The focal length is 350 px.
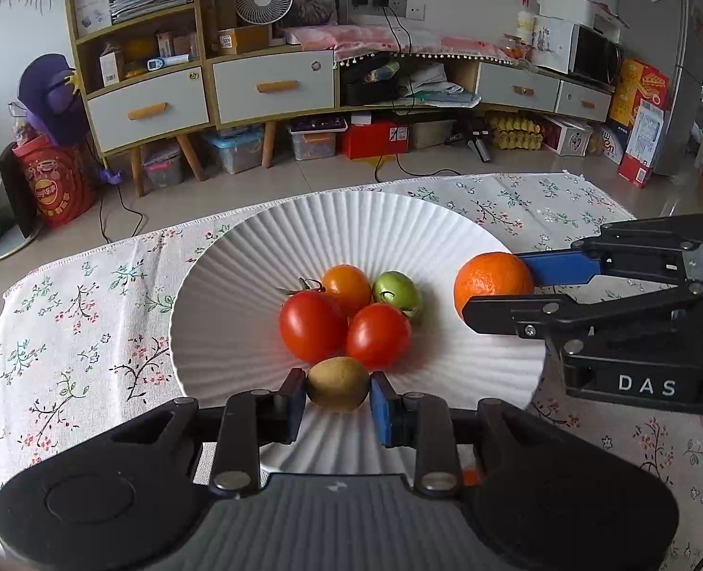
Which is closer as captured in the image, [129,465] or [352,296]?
[129,465]

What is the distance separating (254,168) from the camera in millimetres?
1103

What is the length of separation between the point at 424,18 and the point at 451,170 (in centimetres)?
68.7

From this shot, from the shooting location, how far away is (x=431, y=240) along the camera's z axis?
24.0 centimetres

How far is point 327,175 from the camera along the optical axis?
41.96 inches

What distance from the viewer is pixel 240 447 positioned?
2.73 inches

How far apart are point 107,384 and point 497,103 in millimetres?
1422

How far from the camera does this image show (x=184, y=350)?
16.1 cm

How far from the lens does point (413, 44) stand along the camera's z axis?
925 millimetres

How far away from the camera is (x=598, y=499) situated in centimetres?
4.3

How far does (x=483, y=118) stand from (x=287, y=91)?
0.762 m

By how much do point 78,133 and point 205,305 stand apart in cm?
110.1

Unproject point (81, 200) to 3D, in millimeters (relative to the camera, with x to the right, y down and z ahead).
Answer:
(-920, -304, 916)

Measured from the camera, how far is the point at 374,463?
12.8cm

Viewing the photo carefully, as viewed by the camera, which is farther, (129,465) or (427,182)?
(427,182)

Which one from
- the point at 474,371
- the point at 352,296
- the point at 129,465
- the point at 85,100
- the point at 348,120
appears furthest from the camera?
the point at 348,120

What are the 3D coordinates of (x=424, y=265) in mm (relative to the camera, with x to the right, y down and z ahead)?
(50, -14, 235)

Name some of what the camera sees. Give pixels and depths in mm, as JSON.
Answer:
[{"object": "wooden cabinet", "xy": [272, 89], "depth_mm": 898}, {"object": "green tomato", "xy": [397, 294], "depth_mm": 201}, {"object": "white ridged plate", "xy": [235, 268], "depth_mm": 217}, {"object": "orange tomato", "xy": [347, 287], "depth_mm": 204}, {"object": "floral cloth", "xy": [89, 315], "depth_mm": 223}, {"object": "small brown kiwi", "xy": [337, 383], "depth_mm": 145}]
